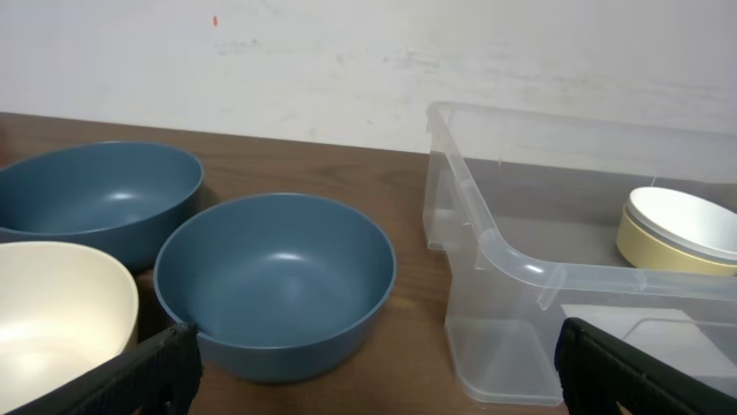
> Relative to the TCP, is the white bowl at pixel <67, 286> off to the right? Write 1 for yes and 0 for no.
0
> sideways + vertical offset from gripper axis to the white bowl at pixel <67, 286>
Go 210 millimeters left and 89 millimeters down.
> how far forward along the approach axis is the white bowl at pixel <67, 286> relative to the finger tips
Looks like 134 millimeters.
